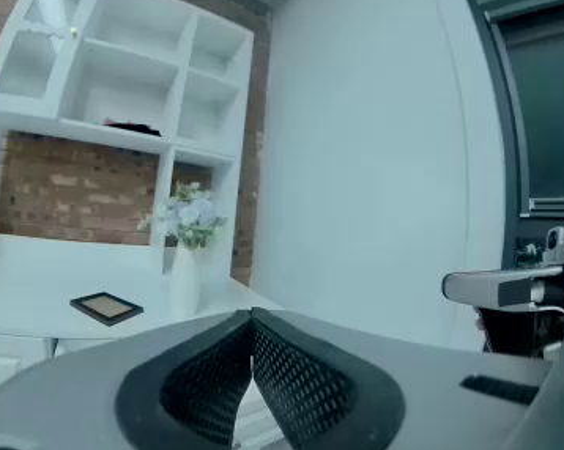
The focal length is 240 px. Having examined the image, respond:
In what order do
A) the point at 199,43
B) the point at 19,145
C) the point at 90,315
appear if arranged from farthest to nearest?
the point at 199,43, the point at 19,145, the point at 90,315

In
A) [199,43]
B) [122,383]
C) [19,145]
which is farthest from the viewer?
[199,43]

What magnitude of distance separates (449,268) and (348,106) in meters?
0.701

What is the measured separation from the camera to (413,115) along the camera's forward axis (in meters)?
0.723

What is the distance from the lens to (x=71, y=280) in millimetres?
555

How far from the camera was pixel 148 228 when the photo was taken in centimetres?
99.6

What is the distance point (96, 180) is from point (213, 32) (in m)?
0.879

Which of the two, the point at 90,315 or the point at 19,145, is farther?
the point at 19,145

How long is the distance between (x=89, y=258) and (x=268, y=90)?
133.3 centimetres

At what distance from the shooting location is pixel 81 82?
0.641m

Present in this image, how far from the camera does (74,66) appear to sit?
0.504 metres

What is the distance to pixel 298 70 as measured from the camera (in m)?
1.133

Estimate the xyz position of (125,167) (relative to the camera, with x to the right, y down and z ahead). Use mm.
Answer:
(-694, -246, 891)

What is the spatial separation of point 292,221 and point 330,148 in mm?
378

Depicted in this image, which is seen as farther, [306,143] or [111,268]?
[306,143]

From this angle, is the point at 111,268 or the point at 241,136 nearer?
the point at 111,268

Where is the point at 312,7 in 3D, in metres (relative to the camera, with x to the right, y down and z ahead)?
(0.229, -1.225, 1.039)

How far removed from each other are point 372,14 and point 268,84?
2.408 feet

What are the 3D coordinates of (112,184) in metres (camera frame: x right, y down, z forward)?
(-0.737, -0.162, 0.866)

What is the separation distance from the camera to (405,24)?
694 mm

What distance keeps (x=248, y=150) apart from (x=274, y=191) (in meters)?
0.292

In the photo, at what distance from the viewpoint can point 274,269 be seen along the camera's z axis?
1218mm

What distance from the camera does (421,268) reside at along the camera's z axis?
2.332 ft
